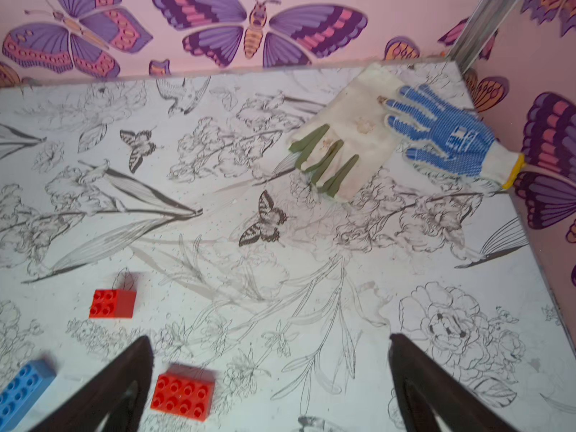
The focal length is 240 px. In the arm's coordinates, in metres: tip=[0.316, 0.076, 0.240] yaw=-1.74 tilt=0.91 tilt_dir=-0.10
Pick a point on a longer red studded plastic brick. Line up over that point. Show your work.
Longer red studded plastic brick: at (183, 391)
Where the gripper would land: (286, 339)
Error right in the image ≈ -0.118 m
Error up in the image ≈ -0.051 m
Image right, in the arm's axes = (cos(yaw), sin(yaw)) = (cos(-1.74), sin(-1.74)) = (-0.168, -0.986)
Image up, in the arm's axes = (-sin(yaw), cos(yaw)) = (0.986, -0.168)
Move = error right * image right + error up * image up = -0.118 * (-0.168, -0.986) + (-0.051) * (0.986, -0.168) = (-0.030, 0.125) m
Target = tip + move = (0.316, 0.076) + (-0.030, 0.125) = (0.286, 0.201) m
Distance to move = sqrt((-0.030)^2 + 0.125^2) = 0.129 m
Lined up to begin with (within 0.02 m)? 0.129 >= 0.02, so no
